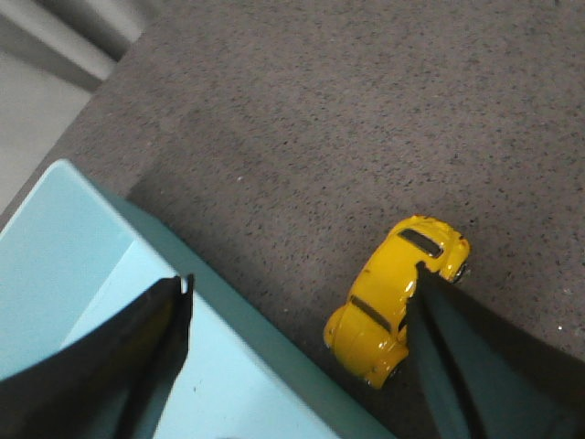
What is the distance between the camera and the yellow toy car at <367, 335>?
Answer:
248 millimeters
